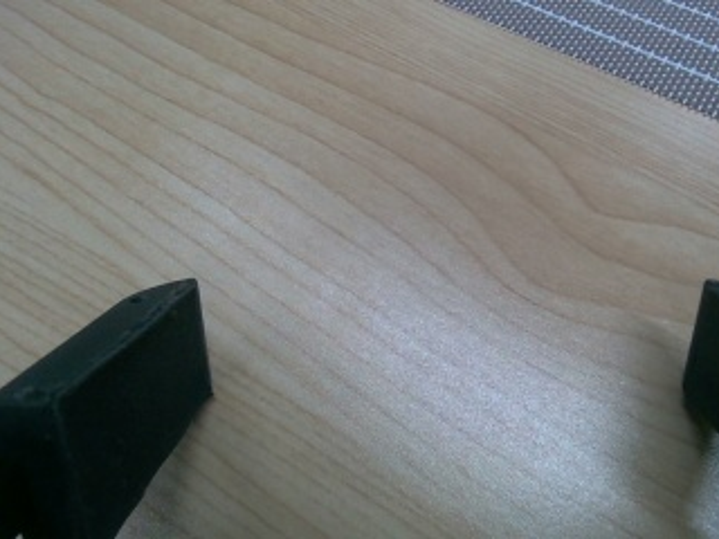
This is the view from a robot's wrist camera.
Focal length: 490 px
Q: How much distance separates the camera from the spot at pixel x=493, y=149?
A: Approximately 12.0 cm.
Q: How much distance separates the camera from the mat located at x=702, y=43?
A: Approximately 13.1 cm.
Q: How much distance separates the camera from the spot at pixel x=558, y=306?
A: Approximately 10.0 cm.
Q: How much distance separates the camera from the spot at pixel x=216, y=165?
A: Approximately 12.4 cm.
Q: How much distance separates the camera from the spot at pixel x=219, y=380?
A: Approximately 9.9 cm.
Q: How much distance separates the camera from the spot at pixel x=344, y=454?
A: Approximately 9.1 cm.
